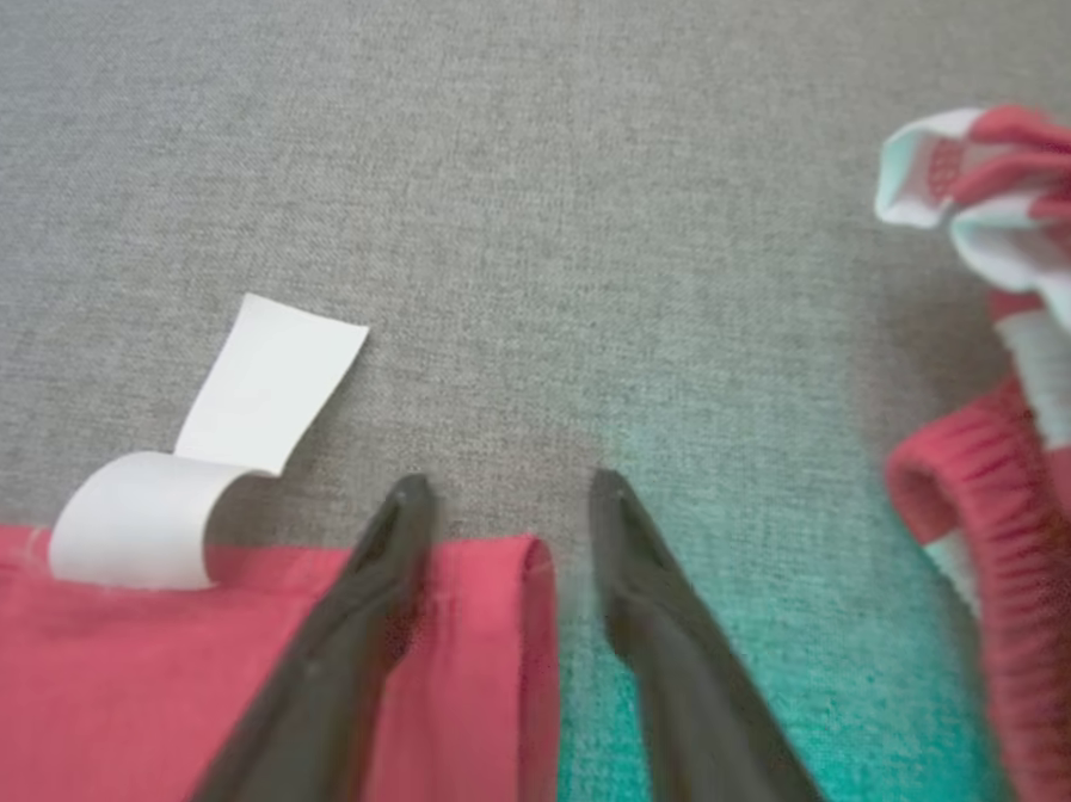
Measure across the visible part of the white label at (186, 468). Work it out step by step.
Actual size ≈ 5.6 cm
Opposite edges: (111, 585), (290, 307)
Size in pixels = sqrt((290 - 111)^2 + (585 - 307)^2) = 331 px
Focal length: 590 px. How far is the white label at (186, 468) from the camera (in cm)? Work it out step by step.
Depth = focal length * actual size / size in pixels = 590 * 5.6 / 331 = 10.0 cm
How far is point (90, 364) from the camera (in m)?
0.110
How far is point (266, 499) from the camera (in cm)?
10.1
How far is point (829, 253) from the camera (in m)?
0.113
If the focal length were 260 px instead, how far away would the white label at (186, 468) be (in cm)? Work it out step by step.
Depth = focal length * actual size / size in pixels = 260 * 5.6 / 331 = 4.4 cm
